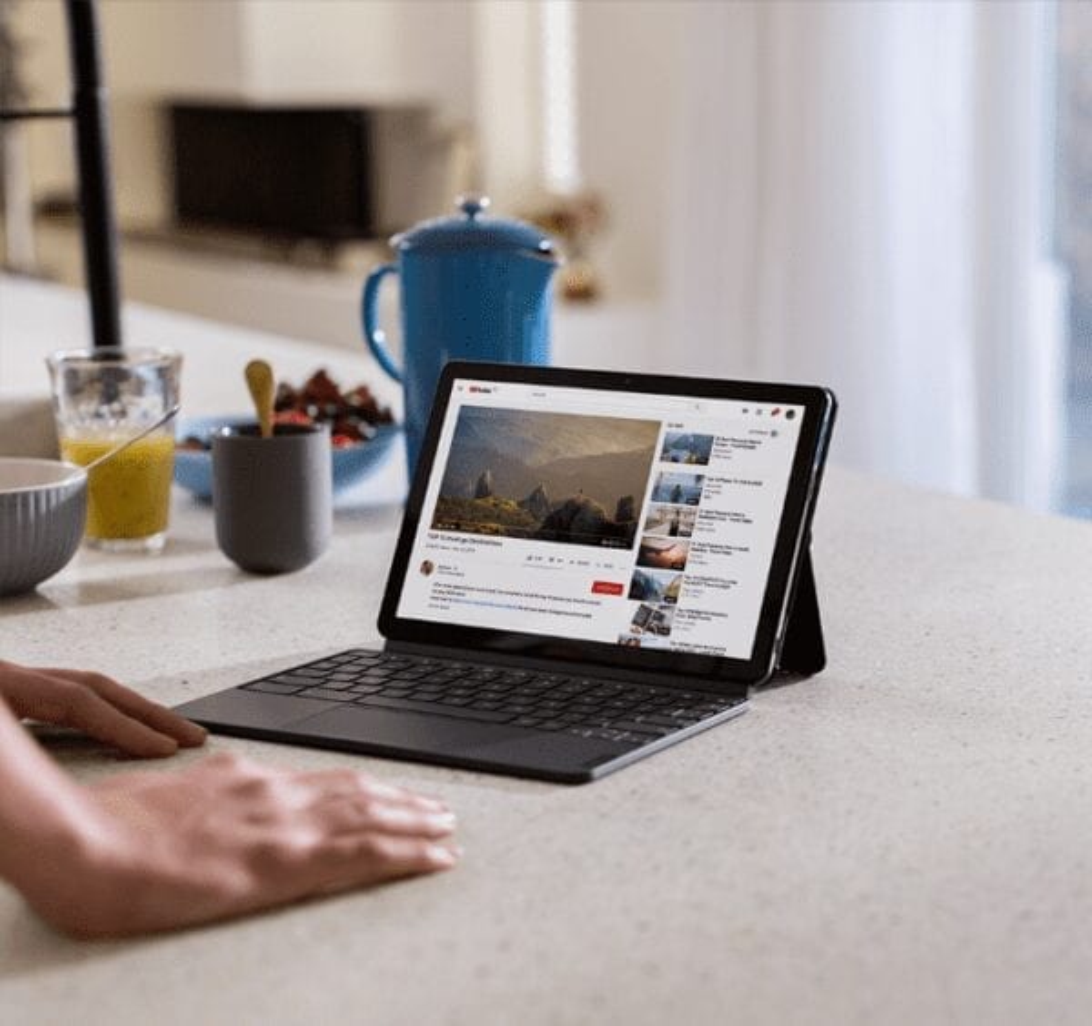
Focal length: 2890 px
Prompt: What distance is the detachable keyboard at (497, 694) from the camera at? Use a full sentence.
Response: Looking through the camera, the detachable keyboard at (497, 694) is about 148.5cm away.

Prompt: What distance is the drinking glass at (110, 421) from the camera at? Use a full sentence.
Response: Looking through the camera, the drinking glass at (110, 421) is about 185.0cm away.

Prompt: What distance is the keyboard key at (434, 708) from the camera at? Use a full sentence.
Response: Looking through the camera, the keyboard key at (434, 708) is about 146.6cm away.

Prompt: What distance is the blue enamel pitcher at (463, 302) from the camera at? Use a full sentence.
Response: Looking through the camera, the blue enamel pitcher at (463, 302) is about 182.0cm away.

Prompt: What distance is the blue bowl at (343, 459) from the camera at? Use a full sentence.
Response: Looking through the camera, the blue bowl at (343, 459) is about 191.5cm away.

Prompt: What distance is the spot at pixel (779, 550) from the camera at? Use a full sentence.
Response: Looking through the camera, the spot at pixel (779, 550) is about 149.1cm away.

